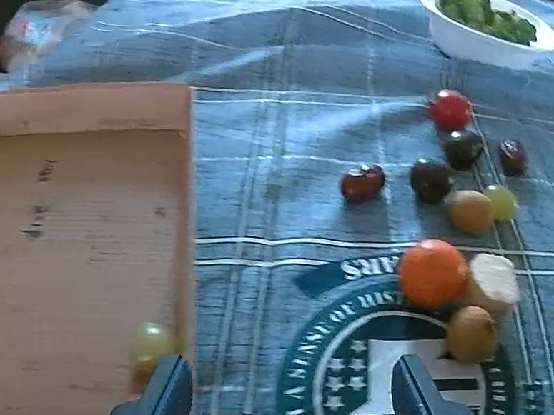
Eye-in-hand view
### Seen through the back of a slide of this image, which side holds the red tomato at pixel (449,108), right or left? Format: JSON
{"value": "left"}

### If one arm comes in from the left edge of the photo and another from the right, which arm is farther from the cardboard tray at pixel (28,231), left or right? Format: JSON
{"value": "right"}

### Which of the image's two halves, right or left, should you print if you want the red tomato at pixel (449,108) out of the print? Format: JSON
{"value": "left"}

